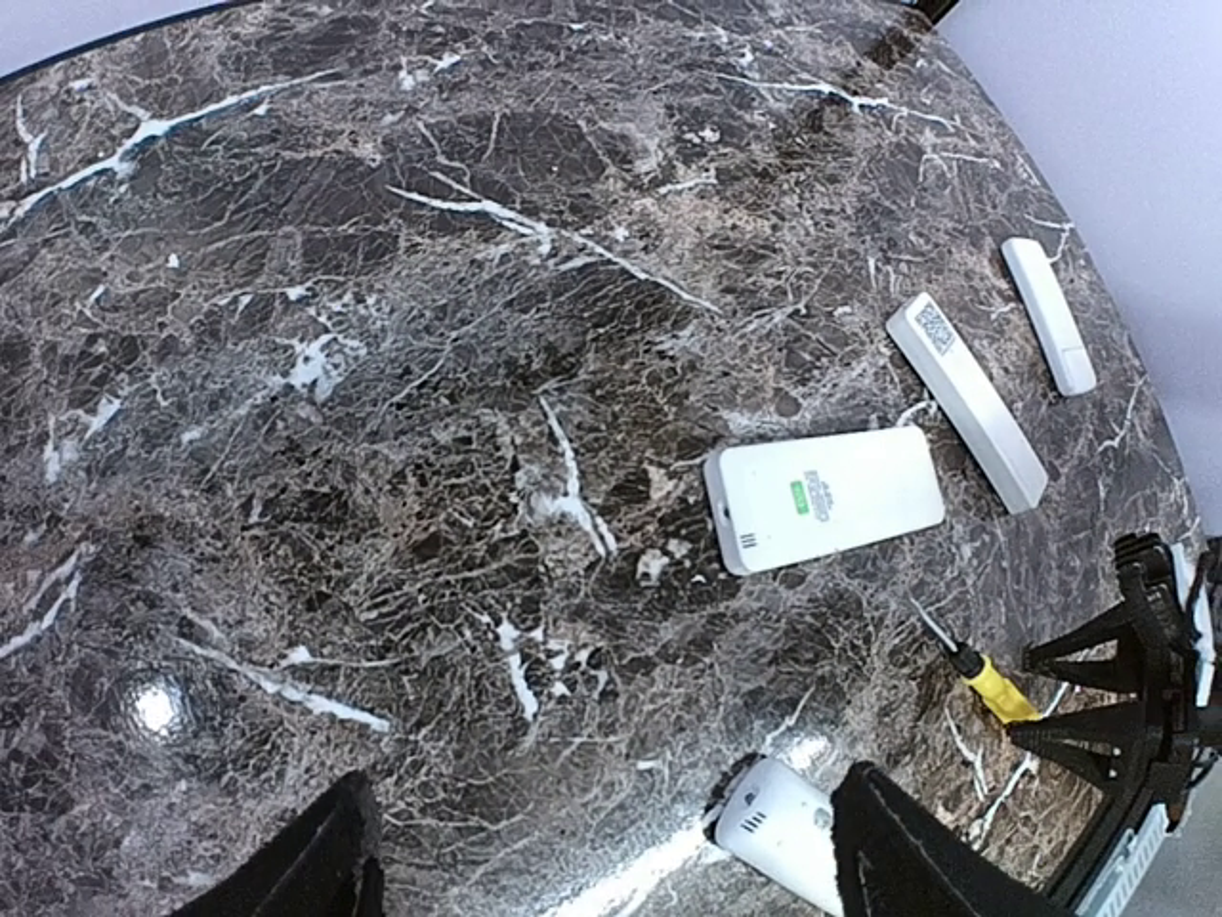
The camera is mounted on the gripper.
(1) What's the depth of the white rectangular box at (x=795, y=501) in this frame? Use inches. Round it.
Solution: The depth is 11in.
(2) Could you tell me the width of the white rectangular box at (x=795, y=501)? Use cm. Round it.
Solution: I'd say 5cm.
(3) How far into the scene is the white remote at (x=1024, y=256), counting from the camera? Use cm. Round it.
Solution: Looks like 43cm.
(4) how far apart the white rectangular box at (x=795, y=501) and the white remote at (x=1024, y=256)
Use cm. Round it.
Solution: Around 34cm.
